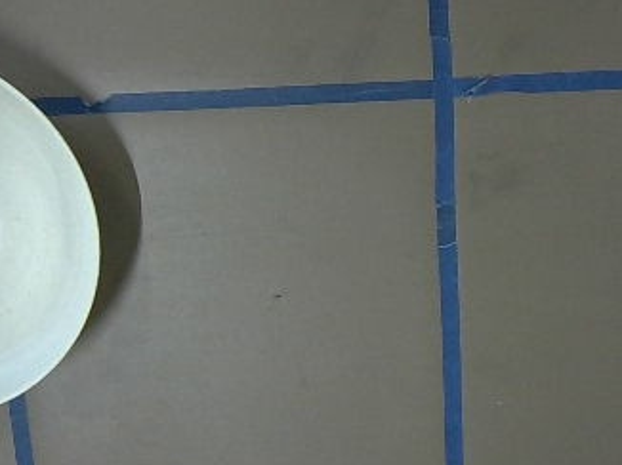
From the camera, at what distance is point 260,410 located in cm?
51.2

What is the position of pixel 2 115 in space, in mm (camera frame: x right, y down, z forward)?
(-158, -61, 470)

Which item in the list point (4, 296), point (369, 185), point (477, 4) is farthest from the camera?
point (4, 296)

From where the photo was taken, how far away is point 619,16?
0.44 metres

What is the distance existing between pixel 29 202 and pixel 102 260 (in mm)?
49

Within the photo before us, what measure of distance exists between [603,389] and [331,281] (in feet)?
0.53

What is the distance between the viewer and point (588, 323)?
0.48 m

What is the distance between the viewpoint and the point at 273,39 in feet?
1.51

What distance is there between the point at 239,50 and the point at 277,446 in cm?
22.4

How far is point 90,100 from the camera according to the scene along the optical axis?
0.48 meters

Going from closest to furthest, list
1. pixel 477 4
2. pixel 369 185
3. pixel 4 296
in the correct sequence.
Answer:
pixel 477 4, pixel 369 185, pixel 4 296

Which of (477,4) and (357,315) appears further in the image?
(357,315)

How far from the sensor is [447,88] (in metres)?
0.46

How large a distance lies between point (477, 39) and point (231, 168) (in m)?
0.15

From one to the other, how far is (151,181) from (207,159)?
33 millimetres

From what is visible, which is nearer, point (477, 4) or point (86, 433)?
point (477, 4)

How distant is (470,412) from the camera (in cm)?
49.7

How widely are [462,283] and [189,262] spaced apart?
0.490ft

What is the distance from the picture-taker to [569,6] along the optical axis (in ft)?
1.44

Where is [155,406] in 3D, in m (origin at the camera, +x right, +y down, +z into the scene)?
(-0.087, 0.098, 0.519)

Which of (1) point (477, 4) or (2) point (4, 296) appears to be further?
(2) point (4, 296)

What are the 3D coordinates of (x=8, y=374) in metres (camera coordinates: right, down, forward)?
(-0.164, 0.077, 0.506)

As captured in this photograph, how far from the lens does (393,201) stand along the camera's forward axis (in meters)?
0.47
